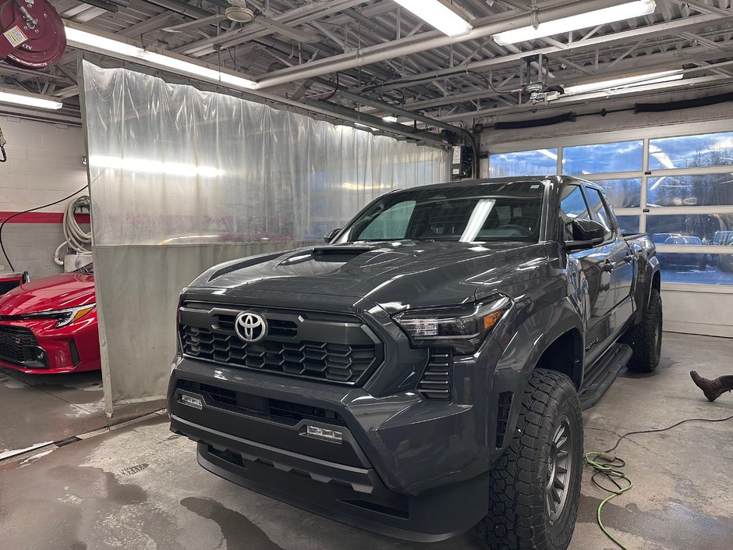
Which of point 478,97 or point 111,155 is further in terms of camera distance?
point 478,97

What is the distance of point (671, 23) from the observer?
466cm

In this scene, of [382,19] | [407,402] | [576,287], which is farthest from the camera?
[382,19]

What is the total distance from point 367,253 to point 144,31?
15.9 ft

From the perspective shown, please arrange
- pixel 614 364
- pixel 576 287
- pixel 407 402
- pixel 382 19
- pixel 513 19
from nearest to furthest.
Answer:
pixel 407 402 < pixel 576 287 < pixel 614 364 < pixel 513 19 < pixel 382 19

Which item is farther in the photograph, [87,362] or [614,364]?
[87,362]

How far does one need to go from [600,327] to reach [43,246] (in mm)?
9301

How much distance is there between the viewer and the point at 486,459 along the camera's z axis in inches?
65.3

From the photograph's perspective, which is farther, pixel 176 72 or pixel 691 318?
pixel 691 318

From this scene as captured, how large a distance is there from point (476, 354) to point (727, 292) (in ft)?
22.8

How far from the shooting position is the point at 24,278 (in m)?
6.68

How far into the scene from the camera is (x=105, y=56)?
3748mm

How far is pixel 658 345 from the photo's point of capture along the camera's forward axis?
195 inches

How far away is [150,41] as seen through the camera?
6082mm

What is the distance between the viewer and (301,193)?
561cm

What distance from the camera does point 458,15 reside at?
12.9ft

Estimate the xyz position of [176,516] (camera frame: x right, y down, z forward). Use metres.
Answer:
(-0.93, 1.17, 2.46)

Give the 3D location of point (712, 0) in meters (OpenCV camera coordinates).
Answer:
(3.27, -2.60, 4.79)

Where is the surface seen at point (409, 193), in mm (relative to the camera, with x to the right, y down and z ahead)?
(284, -533, 3322)

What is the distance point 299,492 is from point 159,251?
2.99 metres

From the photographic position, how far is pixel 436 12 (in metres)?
3.84

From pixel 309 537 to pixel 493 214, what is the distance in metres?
1.84

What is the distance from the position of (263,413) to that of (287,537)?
83 centimetres
